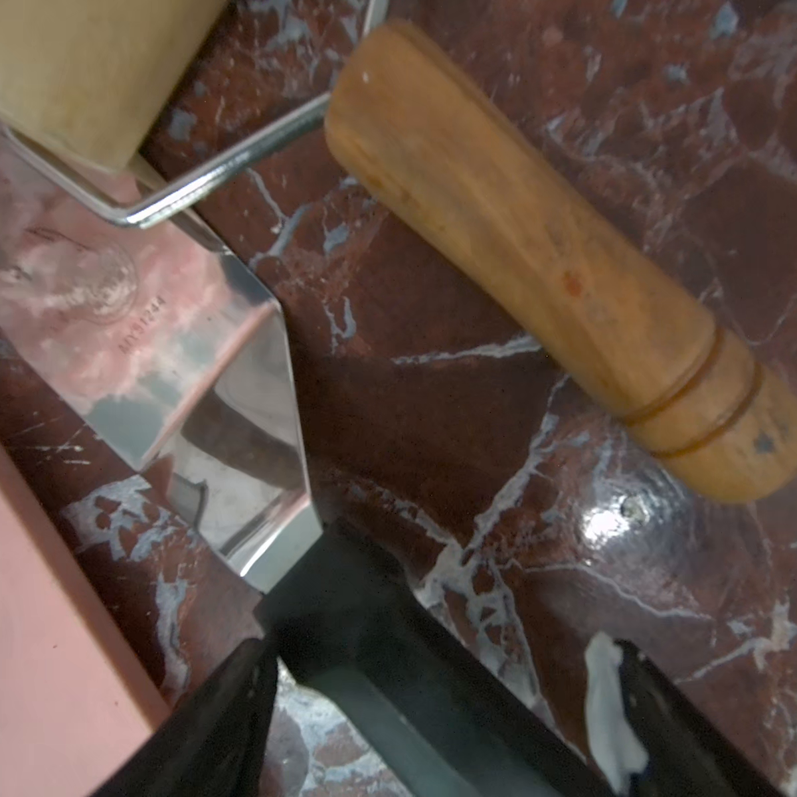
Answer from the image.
Q: To aim at the scraper handle near column 419, row 134, where should the TCP go, across and up or down? No need to be exact.
A: Move 0 centimetres to the left and 9 centimetres up to align with the scraper handle near column 419, row 134.
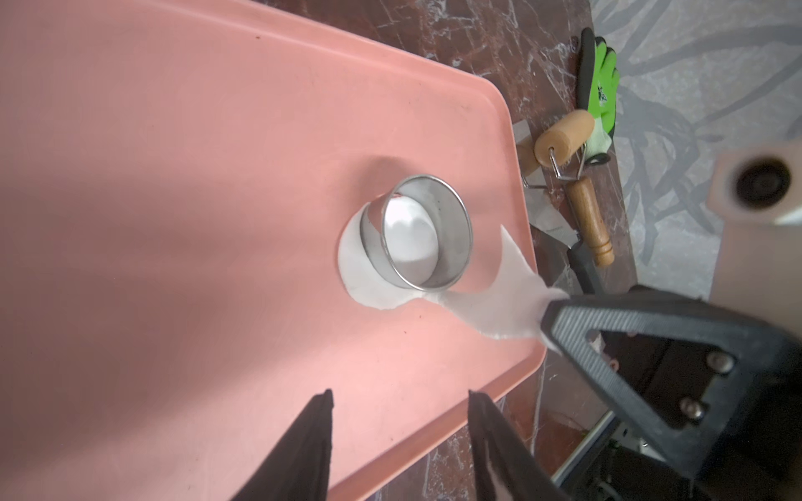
Q: To aim at the pink tray near column 204, row 129, where should the TCP go, across and up or down? No need to be exact.
A: Move 10 centimetres to the left and 7 centimetres up to align with the pink tray near column 204, row 129.
